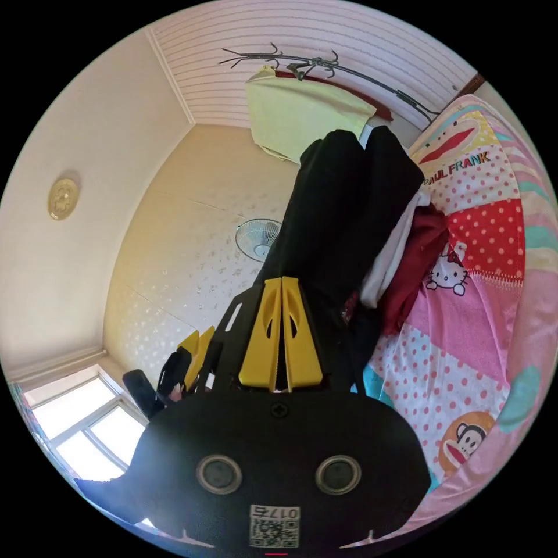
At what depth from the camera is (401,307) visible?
0.811 ft

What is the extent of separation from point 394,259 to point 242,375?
26.7 cm

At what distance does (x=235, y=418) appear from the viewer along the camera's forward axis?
0.136 ft

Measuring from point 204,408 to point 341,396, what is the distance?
0.158 feet

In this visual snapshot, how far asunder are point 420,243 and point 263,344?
0.270 m

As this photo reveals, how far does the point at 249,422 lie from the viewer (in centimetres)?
4.0

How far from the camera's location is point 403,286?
0.749 ft

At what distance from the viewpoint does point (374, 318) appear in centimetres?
26.7

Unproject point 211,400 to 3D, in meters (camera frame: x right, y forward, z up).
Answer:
(-0.024, 0.046, -0.041)

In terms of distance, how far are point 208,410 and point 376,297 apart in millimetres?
293

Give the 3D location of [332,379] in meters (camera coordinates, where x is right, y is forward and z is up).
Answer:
(0.022, 0.058, -0.039)

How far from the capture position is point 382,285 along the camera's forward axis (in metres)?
0.247

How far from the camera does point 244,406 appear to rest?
0.045 meters

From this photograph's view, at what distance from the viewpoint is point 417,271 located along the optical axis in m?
0.210

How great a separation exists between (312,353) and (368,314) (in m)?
0.249

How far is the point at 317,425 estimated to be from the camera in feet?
0.129

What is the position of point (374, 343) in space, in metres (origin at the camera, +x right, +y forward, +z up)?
(0.184, 0.273, -0.115)
